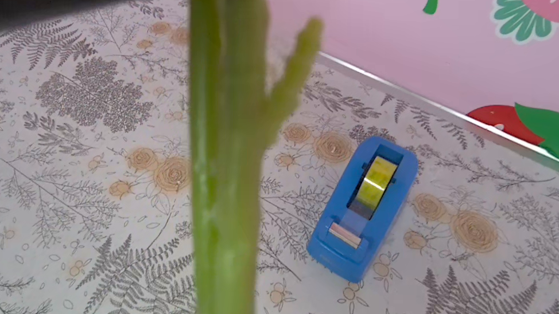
Estimate the actual length of the blue tape dispenser at (381,172). Report lengths in cm. A rough figure will do. Answer in JSON.
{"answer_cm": 12}
What's the distance from my viewpoint to the blue tape dispenser at (381,172)? Report lengths in cm. A rough figure will do. Answer in JSON.
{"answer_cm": 33}
